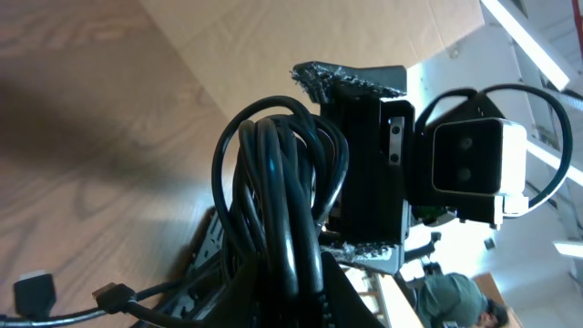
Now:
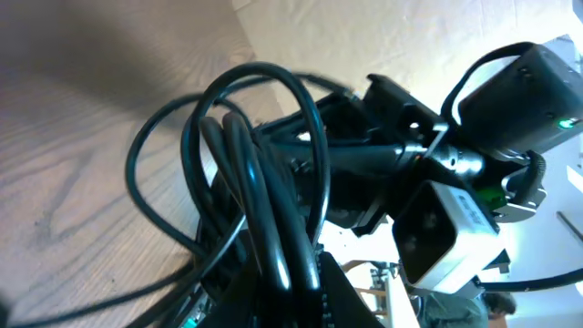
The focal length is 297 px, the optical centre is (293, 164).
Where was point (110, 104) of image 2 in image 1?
[51, 167]
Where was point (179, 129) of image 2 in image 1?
[128, 178]
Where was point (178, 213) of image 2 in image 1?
[139, 261]
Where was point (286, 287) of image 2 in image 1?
moved
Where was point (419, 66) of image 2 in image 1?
hidden
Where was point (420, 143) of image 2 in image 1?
moved
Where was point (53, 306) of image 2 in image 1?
out of view
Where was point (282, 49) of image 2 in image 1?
[229, 79]
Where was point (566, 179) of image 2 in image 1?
hidden
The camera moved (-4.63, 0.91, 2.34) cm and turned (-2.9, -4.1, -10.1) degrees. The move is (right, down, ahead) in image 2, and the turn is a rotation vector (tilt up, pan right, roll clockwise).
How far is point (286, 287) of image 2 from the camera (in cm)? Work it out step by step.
In image 1: it moved, so can't triangulate
Depth ≈ 7.3 cm
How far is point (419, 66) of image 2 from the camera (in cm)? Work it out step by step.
In image 1: hidden, so can't triangulate
Depth ≈ 82.1 cm
